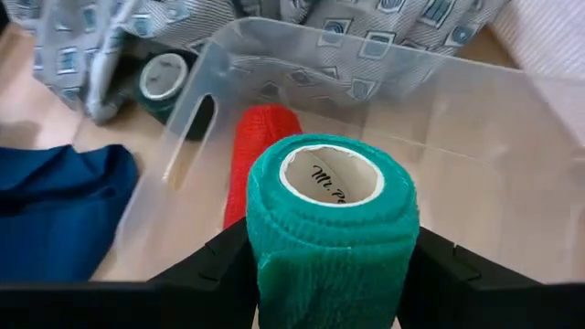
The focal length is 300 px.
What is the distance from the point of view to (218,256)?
0.069 m

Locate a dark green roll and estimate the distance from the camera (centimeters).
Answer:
(164,78), 18.5 centimeters

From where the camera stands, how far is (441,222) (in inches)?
7.52

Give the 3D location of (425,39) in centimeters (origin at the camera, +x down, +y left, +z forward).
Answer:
(-7.8, -7.9, 17.8)

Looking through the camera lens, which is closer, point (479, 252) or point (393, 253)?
point (393, 253)

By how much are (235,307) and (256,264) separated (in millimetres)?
17

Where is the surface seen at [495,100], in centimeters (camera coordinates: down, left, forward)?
(-4.7, -14.3, 20.8)

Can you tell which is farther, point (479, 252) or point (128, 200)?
point (128, 200)

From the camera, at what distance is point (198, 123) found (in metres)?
0.208

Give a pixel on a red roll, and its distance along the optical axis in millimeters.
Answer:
(260, 137), 170 millimeters

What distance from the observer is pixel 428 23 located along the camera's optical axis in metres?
0.176

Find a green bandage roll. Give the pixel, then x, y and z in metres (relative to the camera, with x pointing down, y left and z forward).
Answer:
[331,210], at (0.010, -0.008, 0.066)

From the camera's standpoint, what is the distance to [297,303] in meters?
0.066

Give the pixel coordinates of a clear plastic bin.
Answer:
(430, 119)

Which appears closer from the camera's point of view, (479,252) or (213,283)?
(213,283)

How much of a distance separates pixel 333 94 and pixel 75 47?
0.625ft

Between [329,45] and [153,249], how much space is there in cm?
18.4

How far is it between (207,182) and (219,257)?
0.159 meters

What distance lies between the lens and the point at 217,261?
0.066 metres

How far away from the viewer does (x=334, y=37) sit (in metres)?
0.177

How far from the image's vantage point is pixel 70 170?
0.731 ft
